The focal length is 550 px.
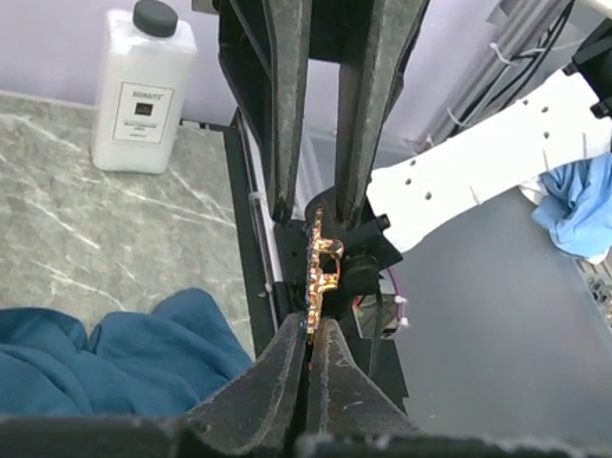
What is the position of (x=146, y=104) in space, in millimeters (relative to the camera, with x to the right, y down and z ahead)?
(-148, -115, 522)

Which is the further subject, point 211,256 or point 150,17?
point 211,256

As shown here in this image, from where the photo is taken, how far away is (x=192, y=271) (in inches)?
21.35

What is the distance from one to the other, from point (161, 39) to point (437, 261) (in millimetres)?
408

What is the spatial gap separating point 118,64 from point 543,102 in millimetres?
355

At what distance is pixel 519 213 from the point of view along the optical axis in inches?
32.51

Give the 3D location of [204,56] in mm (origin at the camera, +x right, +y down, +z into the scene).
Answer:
(-119, -203, 661)

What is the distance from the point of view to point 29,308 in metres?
0.43

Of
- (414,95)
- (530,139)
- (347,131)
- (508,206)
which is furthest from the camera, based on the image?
(508,206)

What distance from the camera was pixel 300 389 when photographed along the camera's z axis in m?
0.10

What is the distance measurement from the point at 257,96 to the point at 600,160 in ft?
2.45

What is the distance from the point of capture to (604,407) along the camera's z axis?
0.64 metres

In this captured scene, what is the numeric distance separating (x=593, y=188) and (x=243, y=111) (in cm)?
74.0

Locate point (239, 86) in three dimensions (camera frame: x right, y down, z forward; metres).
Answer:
(-0.021, -0.045, 0.178)

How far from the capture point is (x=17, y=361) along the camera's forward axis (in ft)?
1.07

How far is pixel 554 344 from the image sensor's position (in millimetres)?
672

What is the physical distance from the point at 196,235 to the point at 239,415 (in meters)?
0.50

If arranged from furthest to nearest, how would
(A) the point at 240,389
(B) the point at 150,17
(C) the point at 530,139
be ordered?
1. (B) the point at 150,17
2. (C) the point at 530,139
3. (A) the point at 240,389

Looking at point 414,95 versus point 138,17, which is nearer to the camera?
point 138,17

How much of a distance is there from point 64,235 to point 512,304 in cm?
53.0

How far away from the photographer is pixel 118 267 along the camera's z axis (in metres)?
0.52

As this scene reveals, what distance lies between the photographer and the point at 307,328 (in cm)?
13.1

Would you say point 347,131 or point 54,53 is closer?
point 347,131
